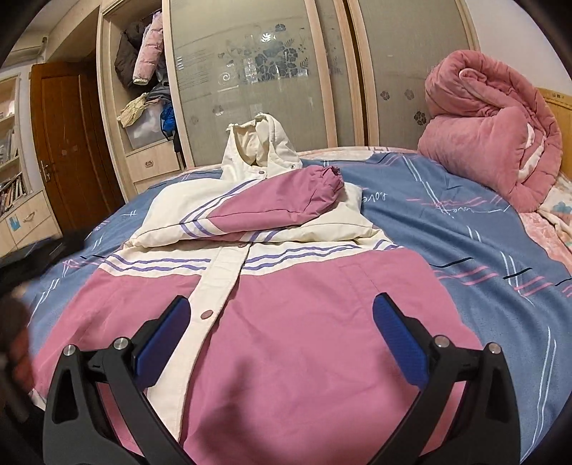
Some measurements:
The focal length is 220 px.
Camera-wise, the snap placket at (x=217, y=282) or the blue bedsheet at (x=464, y=221), which is closer?

snap placket

Where along the depth axis is the cream hood at (x=261, y=146), counting from the camera? Report lengths in inches. Number only.

25.1

distance camera point (x=367, y=315)
Report lengths in inches. Number only.

7.1

Please give distance of the cream hood at (x=261, y=146) from the blue bedsheet at (x=464, y=221). Report lengths in inches. Number only.

22.8

